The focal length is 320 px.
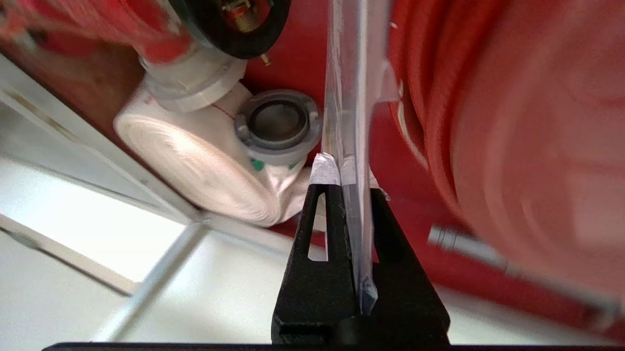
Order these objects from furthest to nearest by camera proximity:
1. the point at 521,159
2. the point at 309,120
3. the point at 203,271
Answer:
the point at 203,271 → the point at 309,120 → the point at 521,159

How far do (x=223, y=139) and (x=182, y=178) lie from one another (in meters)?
0.14

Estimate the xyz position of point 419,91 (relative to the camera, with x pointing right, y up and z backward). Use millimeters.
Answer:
(79, 65, -241)

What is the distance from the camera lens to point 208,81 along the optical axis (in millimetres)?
304

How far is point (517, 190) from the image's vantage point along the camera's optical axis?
0.20 meters

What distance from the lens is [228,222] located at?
1.840 feet

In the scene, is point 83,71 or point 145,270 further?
point 145,270

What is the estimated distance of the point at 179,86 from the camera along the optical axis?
0.30m

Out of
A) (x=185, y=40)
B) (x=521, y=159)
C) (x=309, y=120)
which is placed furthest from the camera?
(x=309, y=120)

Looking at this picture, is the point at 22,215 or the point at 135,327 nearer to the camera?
the point at 135,327

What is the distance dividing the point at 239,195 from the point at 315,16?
0.28 m

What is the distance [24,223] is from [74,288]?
254 millimetres

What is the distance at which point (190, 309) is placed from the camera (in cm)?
50.1

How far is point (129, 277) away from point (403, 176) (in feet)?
1.89

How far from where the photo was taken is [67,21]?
0.25m

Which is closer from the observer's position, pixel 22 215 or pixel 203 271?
pixel 203 271

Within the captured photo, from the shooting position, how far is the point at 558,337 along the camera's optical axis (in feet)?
1.49

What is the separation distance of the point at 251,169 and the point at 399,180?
22.0 cm

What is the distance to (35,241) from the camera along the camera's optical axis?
2.620 ft

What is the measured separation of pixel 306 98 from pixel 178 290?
380mm

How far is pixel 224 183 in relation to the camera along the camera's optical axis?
1.483 ft

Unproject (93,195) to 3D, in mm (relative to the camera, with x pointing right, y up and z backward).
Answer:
(-551, -46, -782)

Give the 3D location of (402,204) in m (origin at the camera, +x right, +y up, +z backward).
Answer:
(0.143, -0.046, -0.527)
